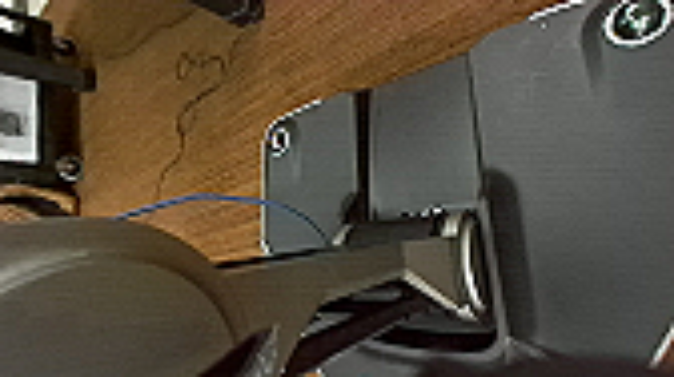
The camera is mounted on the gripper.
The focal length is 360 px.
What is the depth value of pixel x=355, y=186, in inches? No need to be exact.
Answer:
23
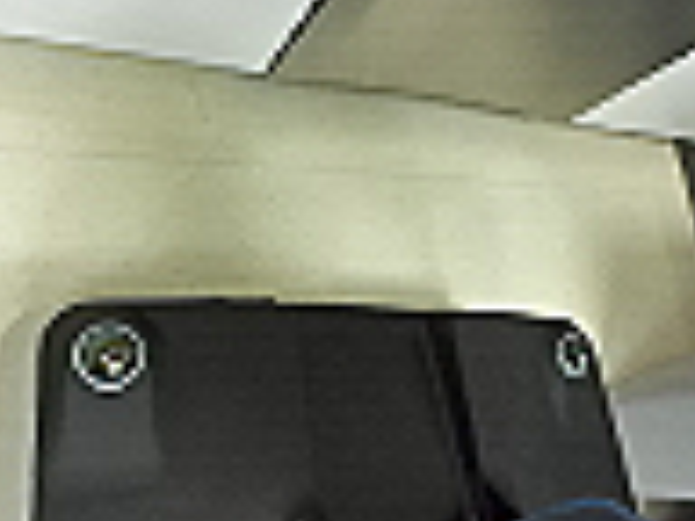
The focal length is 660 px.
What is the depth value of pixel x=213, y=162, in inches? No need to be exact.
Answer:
38
